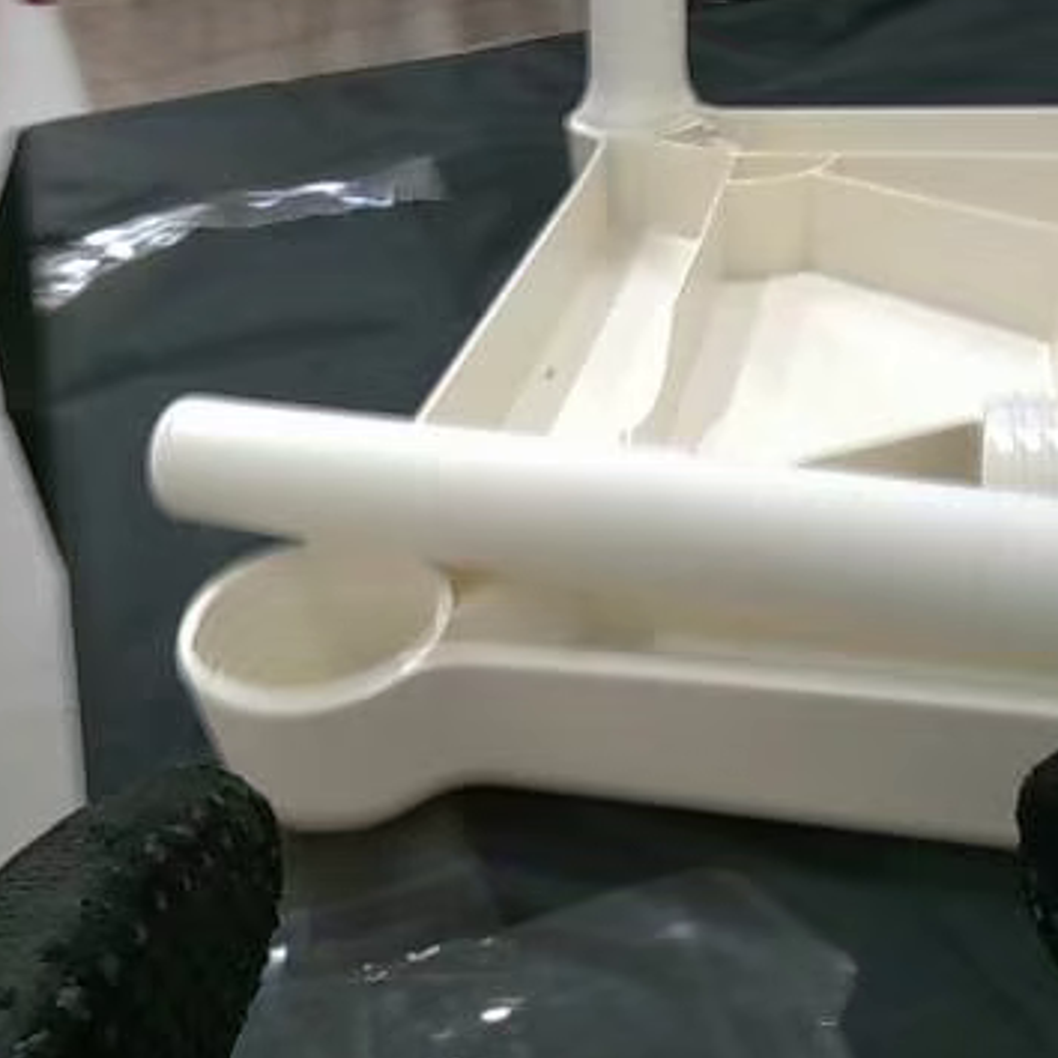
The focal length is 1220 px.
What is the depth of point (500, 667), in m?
0.21
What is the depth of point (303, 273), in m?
0.44
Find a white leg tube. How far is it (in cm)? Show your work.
Pixel: (635, 34)
Edges: (590, 59), (685, 59)
Size in the image = 685 − 590 = 95 px
Physical size ≈ 3.6 cm
Depth = focal length × physical size ÷ size in the image = 1220 × 3.6 ÷ 95 = 46.2 cm
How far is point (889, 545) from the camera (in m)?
0.20
